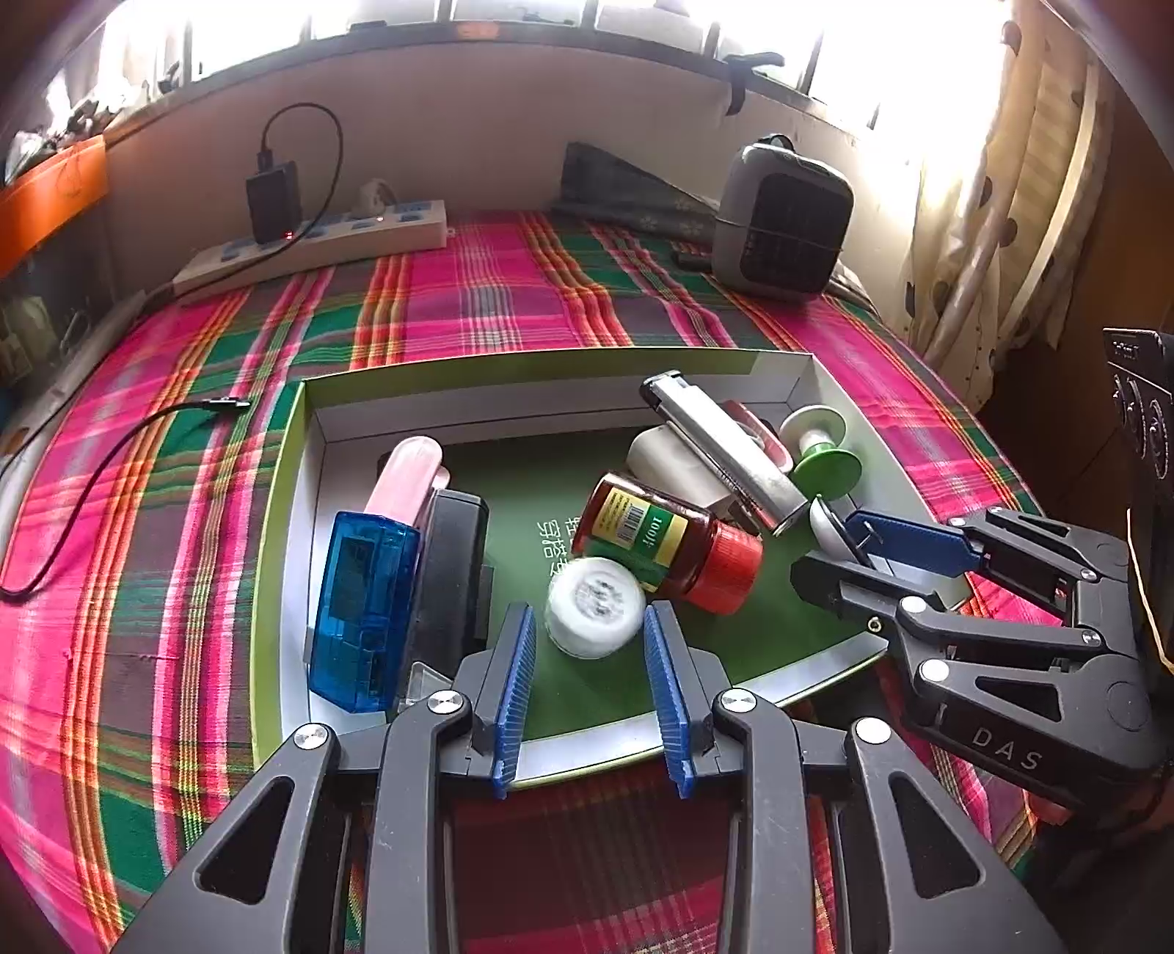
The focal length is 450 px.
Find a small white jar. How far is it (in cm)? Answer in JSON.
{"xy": [594, 606], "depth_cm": 12.4}
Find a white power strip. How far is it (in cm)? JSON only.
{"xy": [315, 243], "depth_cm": 27.2}
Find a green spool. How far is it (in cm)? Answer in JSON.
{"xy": [822, 448], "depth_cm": 17.4}
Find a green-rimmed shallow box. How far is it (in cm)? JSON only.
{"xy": [282, 529], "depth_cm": 11.8}
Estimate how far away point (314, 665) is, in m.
0.102
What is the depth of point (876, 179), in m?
0.426
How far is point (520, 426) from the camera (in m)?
0.188
